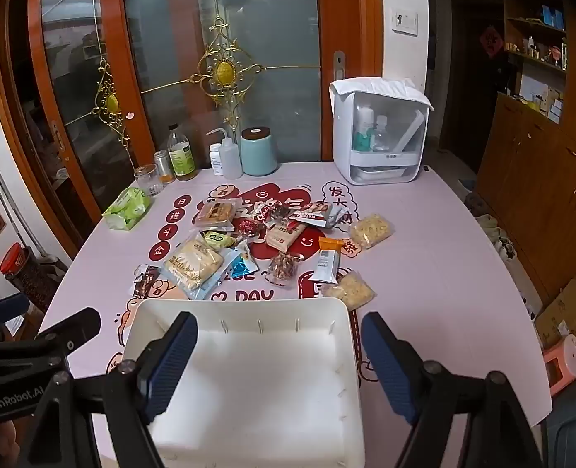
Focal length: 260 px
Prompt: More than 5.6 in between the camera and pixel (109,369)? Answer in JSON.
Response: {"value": true}

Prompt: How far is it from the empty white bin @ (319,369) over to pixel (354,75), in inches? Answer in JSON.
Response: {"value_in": 30.8}

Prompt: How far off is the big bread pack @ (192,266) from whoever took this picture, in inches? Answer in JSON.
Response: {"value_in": 18.6}

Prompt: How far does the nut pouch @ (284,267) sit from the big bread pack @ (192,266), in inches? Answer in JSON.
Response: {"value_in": 7.2}

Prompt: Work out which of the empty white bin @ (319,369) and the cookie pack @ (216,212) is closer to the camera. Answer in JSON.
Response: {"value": "empty white bin"}

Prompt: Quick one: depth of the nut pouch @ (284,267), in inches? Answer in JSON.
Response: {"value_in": 18.4}

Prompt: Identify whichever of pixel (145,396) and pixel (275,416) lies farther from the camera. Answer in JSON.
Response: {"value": "pixel (275,416)"}

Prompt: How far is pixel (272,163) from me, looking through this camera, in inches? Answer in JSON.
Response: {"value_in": 30.4}

